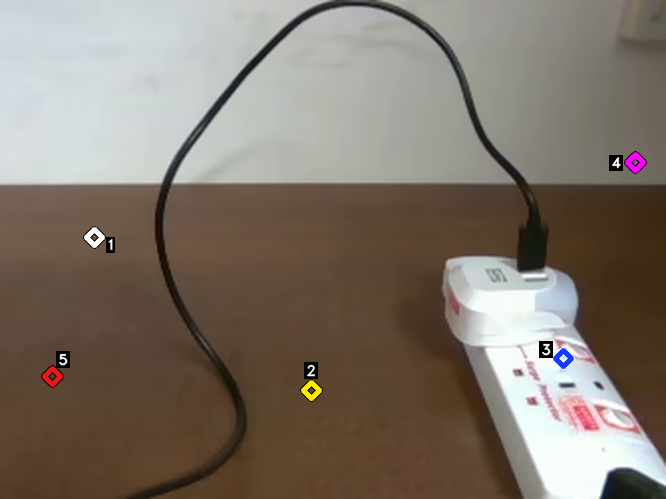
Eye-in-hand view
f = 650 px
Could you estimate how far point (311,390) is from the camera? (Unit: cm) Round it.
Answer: 36 cm
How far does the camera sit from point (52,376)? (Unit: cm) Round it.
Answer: 36 cm
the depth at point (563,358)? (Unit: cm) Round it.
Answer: 36 cm
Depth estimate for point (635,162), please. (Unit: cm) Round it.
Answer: 64 cm
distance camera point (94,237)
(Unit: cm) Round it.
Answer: 51 cm
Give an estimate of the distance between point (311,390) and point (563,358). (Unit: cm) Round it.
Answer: 14 cm
